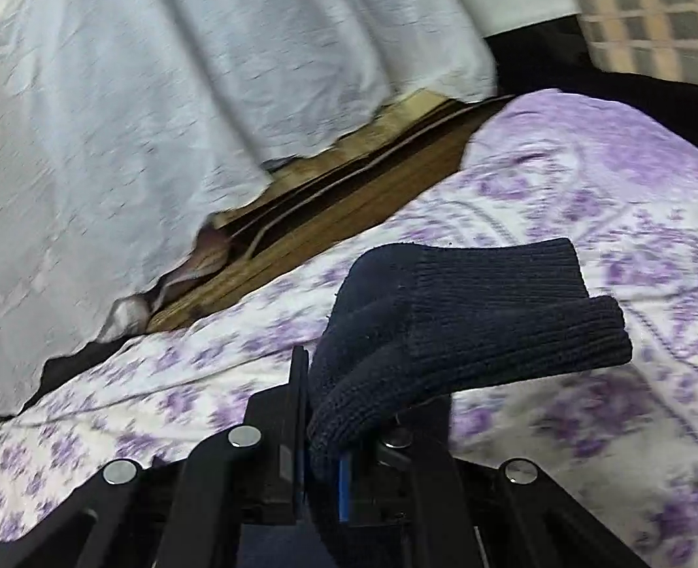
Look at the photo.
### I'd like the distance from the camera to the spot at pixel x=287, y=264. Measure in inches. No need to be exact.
23 inches

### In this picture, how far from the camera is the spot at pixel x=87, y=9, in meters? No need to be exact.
0.40 meters

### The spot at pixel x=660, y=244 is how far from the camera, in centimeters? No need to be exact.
22 centimeters

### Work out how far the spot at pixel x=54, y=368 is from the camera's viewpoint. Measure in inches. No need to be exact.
23 inches

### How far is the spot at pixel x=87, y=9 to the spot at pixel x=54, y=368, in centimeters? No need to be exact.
64 centimeters

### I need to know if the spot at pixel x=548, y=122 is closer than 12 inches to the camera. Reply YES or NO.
NO

